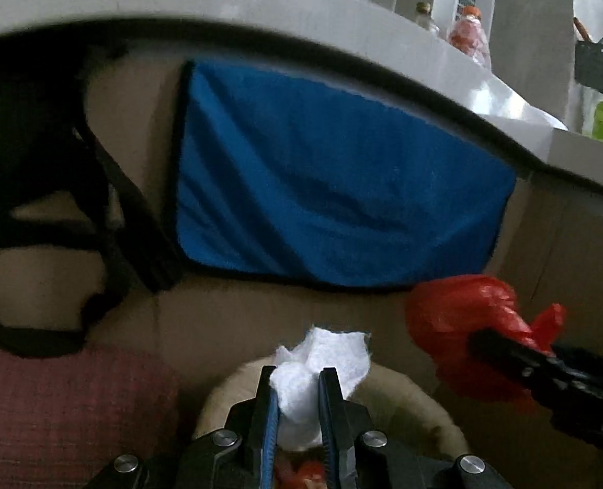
the depth at the blue cloth near (332, 173)?
A) 48.7 cm
B) 6.7 cm
C) 25.2 cm
D) 13.0 cm
C
the depth at the point at (243, 417)?
A) 8.4 cm
B) 16.1 cm
C) 4.4 cm
A
the depth at the white tissue wad near (321, 356)?
A) 13.1 cm
B) 44.0 cm
C) 29.4 cm
D) 19.6 cm
A
the depth at the point at (198, 303)?
A) 26.9 cm
B) 44.5 cm
A
the depth at the point at (267, 174)?
A) 23.6 cm
B) 15.5 cm
A
the depth at the point at (174, 311)?
A) 12.1 cm
B) 26.5 cm
C) 5.6 cm
D) 2.6 cm
B
Could you figure out which of the point at (294, 198) and the point at (370, 297) is farther away?
A) the point at (294, 198)
B) the point at (370, 297)
B
Compute the norm of the vector from the white tissue wad near (321, 356) to the blue cloth near (332, 173).
A) 7.4 cm
B) 3.4 cm
C) 16.0 cm
C
